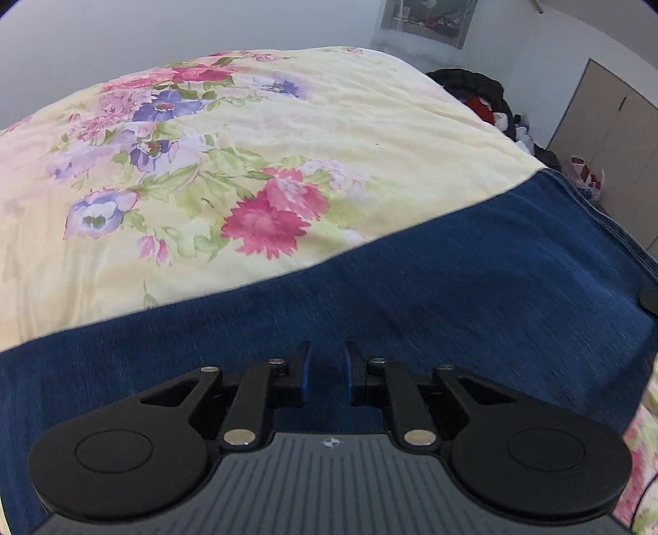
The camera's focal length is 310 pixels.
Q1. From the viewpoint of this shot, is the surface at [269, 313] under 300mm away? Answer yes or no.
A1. yes

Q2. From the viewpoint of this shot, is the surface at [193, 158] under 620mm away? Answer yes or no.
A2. yes

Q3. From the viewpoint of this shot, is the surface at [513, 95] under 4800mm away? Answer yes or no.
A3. yes

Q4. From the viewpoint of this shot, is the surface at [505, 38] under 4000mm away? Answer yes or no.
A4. yes

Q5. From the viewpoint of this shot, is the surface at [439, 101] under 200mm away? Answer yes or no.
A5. no

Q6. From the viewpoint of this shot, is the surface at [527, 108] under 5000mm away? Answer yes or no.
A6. yes

